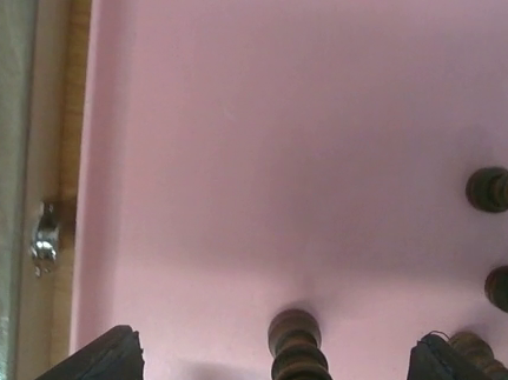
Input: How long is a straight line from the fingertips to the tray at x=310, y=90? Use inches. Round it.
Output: 4 inches away.
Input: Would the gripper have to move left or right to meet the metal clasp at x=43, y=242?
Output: My answer: left.
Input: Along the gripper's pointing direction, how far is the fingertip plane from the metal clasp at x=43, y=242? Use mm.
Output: Looks like 50 millimetres.
